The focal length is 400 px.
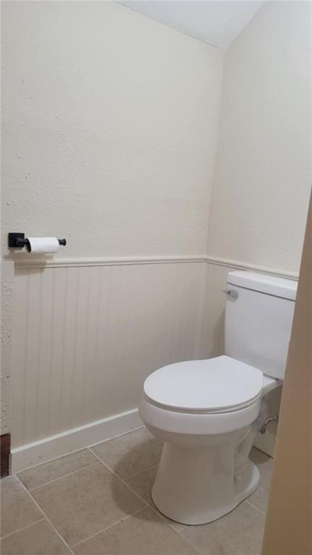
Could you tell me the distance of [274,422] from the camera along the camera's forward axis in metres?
1.80

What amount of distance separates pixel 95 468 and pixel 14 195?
113cm

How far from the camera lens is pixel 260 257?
1.84 metres

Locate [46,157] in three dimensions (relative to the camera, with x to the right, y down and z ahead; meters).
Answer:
(-0.40, -0.44, 1.47)

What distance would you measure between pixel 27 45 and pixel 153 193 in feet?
2.46

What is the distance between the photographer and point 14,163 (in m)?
1.39

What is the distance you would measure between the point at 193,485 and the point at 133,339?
2.28 feet

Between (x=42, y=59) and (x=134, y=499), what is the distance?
5.31ft

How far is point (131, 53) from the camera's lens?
1.63m

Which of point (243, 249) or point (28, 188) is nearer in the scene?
point (28, 188)

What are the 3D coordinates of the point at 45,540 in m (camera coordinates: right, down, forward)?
(-0.35, 0.84, 1.28)

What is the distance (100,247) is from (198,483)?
978 mm

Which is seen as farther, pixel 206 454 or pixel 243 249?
pixel 243 249

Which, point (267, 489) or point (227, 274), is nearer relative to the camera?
point (267, 489)

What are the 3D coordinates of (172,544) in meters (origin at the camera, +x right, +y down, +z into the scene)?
(0.06, 0.87, 1.32)

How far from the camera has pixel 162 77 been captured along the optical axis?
175cm

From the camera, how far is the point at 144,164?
1.77m

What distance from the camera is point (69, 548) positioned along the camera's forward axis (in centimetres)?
126

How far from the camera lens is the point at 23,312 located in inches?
59.3

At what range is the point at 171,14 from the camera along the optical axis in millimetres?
1667

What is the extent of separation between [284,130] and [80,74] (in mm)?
864
